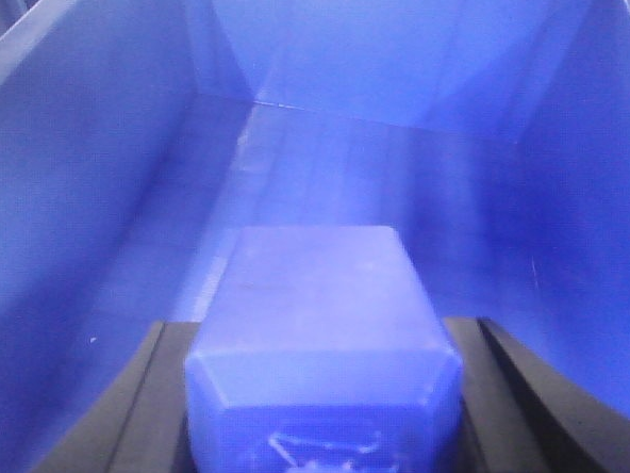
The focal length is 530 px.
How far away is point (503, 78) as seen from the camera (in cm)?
44.8

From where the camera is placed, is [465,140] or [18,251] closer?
[18,251]

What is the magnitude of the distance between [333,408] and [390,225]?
1.185 ft

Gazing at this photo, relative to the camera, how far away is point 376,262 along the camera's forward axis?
0.329 ft

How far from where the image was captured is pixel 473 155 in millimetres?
484

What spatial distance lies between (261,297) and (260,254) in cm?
1.9

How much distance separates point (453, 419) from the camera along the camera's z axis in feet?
0.253

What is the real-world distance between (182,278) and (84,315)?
6.7 centimetres

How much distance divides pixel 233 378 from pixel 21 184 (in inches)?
9.58

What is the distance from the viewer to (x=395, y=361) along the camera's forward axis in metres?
0.075

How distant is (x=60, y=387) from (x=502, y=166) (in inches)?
15.31

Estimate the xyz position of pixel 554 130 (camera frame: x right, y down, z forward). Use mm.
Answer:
(190, -84, 414)

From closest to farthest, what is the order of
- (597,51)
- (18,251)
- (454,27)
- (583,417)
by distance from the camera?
(583,417), (18,251), (597,51), (454,27)

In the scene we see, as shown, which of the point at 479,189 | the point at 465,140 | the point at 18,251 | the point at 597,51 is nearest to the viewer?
the point at 18,251

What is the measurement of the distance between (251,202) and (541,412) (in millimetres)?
368

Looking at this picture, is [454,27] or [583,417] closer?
[583,417]

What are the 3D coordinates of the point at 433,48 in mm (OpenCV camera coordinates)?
(100, -158, 437)

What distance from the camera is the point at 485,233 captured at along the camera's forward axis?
1.403ft

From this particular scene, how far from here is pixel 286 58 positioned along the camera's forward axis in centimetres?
46.3

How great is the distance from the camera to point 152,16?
1.256 feet

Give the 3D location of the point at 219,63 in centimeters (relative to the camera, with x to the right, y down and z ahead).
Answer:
(-8.6, -15.7, 47.4)

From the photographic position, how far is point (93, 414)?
3.15 inches

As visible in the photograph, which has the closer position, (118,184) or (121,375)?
(121,375)
